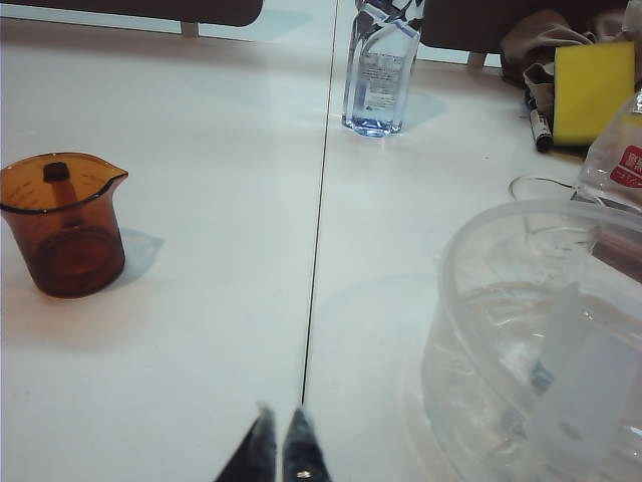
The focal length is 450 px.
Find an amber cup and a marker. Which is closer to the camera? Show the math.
Amber cup: at (62, 226), depth ≈ 22.7 cm
Marker: at (540, 126), depth ≈ 47.4 cm
Compare the depths: 22.7 < 47.4
Answer: amber cup
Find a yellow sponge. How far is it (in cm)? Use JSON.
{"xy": [594, 90], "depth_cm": 44.0}
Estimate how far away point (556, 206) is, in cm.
36.8
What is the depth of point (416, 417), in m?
0.219
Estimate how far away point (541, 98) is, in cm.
49.6
